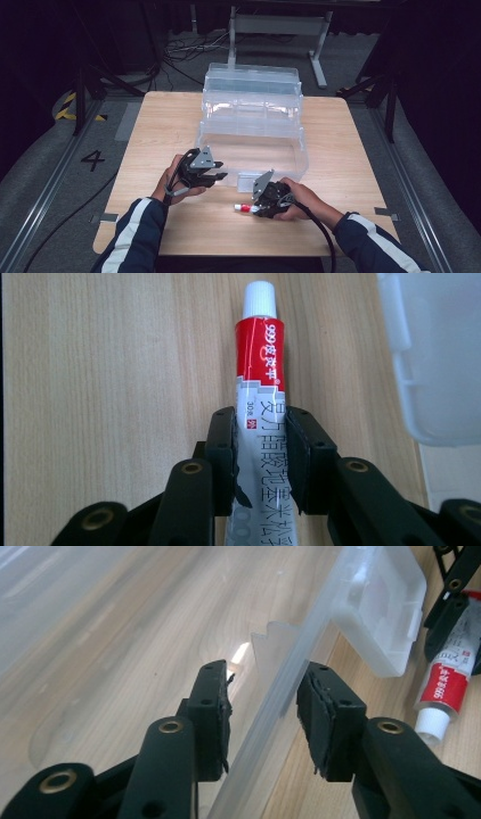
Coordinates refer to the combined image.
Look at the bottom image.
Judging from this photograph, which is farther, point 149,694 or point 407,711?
point 149,694

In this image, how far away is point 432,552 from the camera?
0.804ft

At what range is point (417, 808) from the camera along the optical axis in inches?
1.88

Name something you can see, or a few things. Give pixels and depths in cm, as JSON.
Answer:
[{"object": "tube", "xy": [450, 674], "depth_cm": 15.9}]

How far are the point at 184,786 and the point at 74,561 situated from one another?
349 mm

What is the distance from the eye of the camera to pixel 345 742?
77 millimetres

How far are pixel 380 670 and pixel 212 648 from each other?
5.07 inches

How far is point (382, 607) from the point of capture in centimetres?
13.6

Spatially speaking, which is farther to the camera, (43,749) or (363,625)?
(43,749)

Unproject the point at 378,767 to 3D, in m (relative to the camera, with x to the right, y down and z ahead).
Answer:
(0.032, 0.020, 0.063)

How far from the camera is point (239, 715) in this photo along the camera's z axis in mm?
187

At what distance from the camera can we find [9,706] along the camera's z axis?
22.0 cm

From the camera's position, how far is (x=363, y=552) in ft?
0.35

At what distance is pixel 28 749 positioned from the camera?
19.6cm

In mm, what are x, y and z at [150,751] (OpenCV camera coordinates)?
(-22, 17, 67)

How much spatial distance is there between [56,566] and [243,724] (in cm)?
29.2

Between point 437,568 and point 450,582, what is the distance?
0.10 m

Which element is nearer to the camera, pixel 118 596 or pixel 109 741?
pixel 109 741
